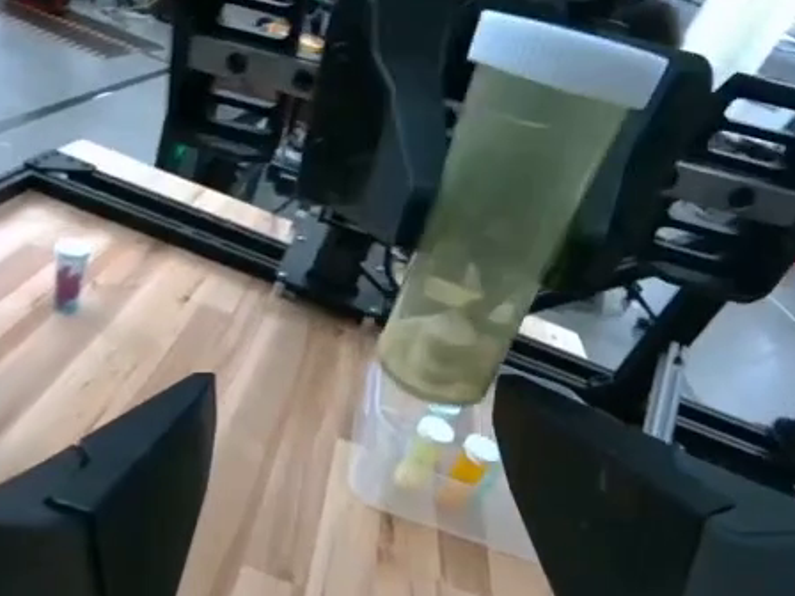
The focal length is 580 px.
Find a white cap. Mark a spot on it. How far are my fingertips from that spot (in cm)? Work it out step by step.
Where the fingertips would meet: pixel (367, 403), depth ≈ 11.0 cm
White cap: pixel (561, 57), depth ≈ 7.5 cm
Ahead = object depth - fingertip depth = 7.5 - 11.0 = -3.5 cm
Right of the fingertips ≈ 2.2 cm
Down from the fingertips ≈ -5.1 cm
Distance = √(ahead² + right² + down²) = √((-3.5)² + 2.2² + (-5.1)²) = 6.6 cm
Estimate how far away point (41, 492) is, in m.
0.062
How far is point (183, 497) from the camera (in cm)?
8.6
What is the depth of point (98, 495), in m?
0.061
